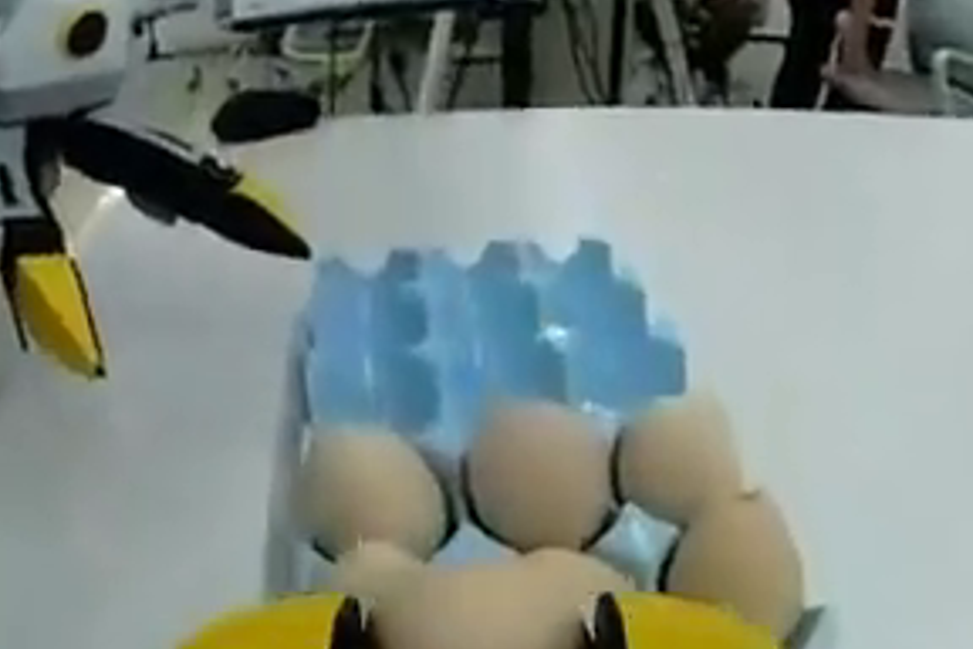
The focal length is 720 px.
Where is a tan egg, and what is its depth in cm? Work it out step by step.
Location: (538, 458)
Edges: (464, 476), (609, 476)
Size in pixels = 609 - 464 = 145 px
True size ~ 4.4 cm
Distance = focal length * true size / size in pixels = 720 * 4.4 / 145 = 21.8 cm
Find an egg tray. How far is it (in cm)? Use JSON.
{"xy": [423, 339], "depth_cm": 27.4}
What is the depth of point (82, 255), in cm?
42.5
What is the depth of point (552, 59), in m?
2.087
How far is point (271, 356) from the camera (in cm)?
32.9
